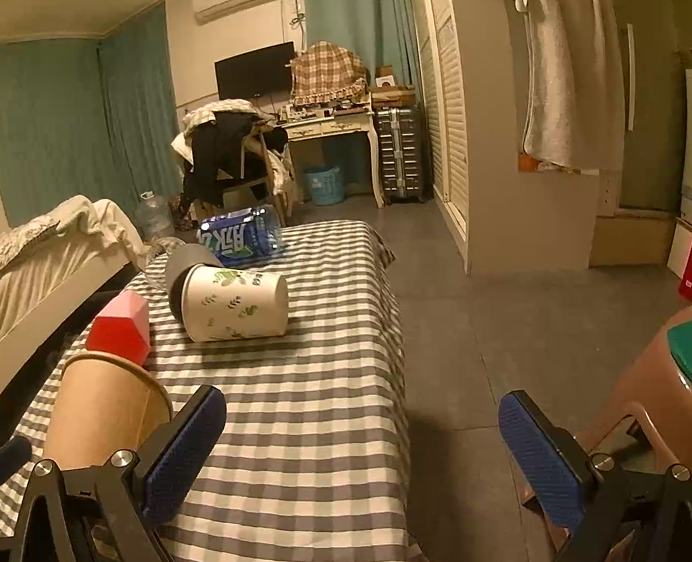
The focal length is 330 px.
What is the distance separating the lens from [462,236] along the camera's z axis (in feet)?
4.677

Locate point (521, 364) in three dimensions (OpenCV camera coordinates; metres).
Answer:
(0.517, 0.243, 0.851)

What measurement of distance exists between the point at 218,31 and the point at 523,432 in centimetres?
338.4

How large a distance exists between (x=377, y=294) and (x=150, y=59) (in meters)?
3.715

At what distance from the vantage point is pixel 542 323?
38.86 inches

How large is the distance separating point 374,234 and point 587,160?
110.5 centimetres

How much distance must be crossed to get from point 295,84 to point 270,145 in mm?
830

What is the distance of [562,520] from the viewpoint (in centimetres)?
5.2

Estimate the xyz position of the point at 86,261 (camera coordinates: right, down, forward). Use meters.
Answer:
(-1.189, -0.102, 1.151)

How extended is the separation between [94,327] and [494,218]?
130.0cm

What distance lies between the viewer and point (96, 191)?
2642 mm

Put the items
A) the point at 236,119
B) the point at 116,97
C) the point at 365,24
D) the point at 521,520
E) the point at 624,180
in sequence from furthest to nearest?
1. the point at 116,97
2. the point at 365,24
3. the point at 236,119
4. the point at 624,180
5. the point at 521,520

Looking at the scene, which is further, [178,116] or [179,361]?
[178,116]

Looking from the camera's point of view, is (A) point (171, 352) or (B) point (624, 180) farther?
(B) point (624, 180)

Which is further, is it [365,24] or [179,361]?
[365,24]

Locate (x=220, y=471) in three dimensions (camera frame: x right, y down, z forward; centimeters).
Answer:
(-8.0, 11.7, 17.0)

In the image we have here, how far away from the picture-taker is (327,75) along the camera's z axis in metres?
2.220

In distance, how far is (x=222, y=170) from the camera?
1.599 metres

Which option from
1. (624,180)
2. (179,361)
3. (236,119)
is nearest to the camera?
(179,361)

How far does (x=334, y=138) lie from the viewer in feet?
8.113

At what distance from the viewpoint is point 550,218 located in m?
1.154

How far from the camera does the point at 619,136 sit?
2.986 feet

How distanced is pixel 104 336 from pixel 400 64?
2.746 metres
